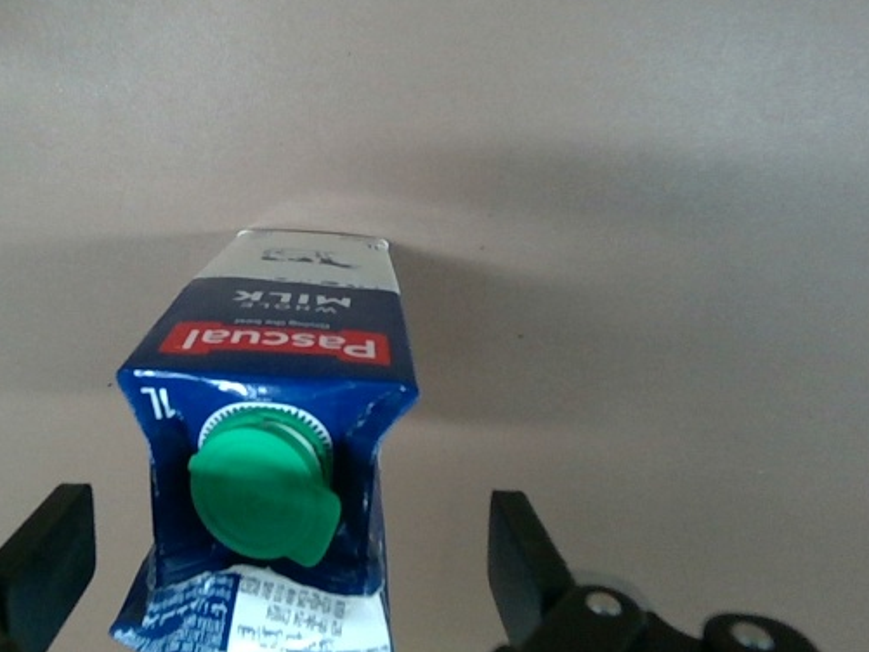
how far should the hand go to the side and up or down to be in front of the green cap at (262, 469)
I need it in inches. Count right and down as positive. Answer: -0.2, -0.8
